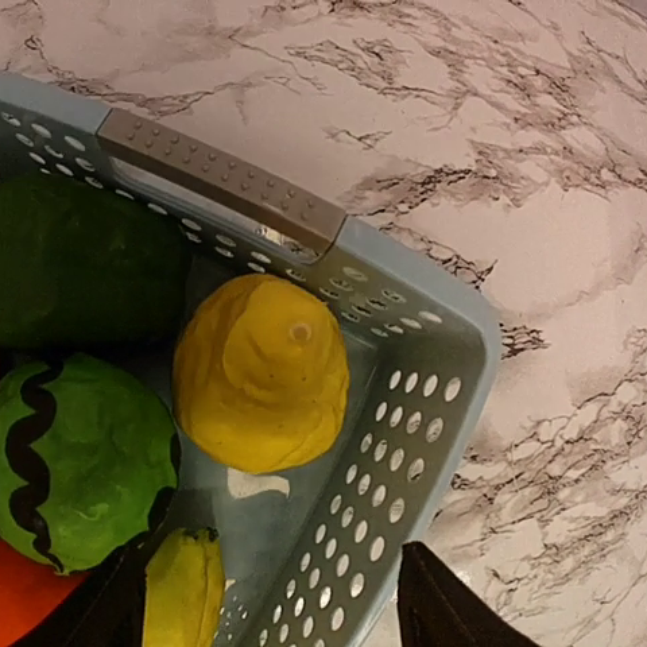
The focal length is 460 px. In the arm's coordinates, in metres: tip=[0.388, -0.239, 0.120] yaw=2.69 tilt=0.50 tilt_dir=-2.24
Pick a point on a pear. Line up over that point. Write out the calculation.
Pear: pixel (259, 375)
Spot straight below the gripper: (242, 461)
Gap right in the image: about 0.001 m
Gap up in the image: about 0.043 m
Image right, in the arm's axes = (cos(yaw), sin(yaw)) = (cos(2.69), sin(2.69)) = (-0.900, 0.436)
Image up, in the arm's axes = (-sin(yaw), cos(yaw)) = (-0.436, -0.900)
Move = gap right * image right + gap up * image up = 0.001 * (-0.900, 0.436) + 0.043 * (-0.436, -0.900) = (-0.020, -0.038) m
New position = tip + move = (0.388, -0.239) + (-0.020, -0.038) = (0.368, -0.277) m
Length of the move = sqrt((-0.020)^2 + (-0.038)^2) = 0.043 m
Lined up already (within 0.02 m)? 0.043 >= 0.02, so no
